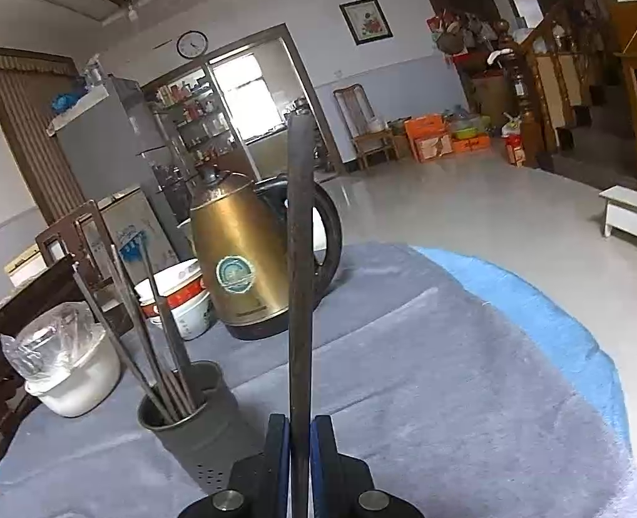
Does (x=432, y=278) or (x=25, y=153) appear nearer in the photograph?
(x=432, y=278)

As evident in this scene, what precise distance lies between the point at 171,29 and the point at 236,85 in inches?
42.94

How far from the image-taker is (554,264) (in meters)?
1.482

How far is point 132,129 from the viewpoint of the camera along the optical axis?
2.547 m

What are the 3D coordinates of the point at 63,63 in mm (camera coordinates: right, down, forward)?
(-2409, -2063, 2816)

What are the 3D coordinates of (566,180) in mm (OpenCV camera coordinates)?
(1763, -633, 2298)

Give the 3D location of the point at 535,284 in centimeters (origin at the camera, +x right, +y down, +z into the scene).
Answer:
(90.0, 7.1, 141.4)

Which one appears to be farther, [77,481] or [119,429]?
[119,429]

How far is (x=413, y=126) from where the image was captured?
154.66 inches

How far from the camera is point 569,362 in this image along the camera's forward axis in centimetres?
27.7

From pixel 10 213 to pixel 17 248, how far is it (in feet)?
0.825

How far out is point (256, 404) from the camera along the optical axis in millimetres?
386

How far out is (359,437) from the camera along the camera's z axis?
0.301m

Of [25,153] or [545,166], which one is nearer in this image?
[25,153]

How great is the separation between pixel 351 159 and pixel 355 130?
1.199ft

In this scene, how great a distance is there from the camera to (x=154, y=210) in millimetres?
2658

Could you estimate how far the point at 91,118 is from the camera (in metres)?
2.439

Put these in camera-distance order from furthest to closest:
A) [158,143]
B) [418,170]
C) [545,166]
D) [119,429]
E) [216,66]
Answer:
[216,66] > [418,170] > [158,143] > [545,166] > [119,429]

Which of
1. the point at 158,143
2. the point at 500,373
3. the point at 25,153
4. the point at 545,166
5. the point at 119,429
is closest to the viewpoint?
the point at 500,373

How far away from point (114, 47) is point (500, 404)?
4.983 metres

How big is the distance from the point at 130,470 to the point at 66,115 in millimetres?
3014

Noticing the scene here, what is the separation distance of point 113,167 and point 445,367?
2932 millimetres

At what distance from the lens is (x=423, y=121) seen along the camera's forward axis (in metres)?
3.897
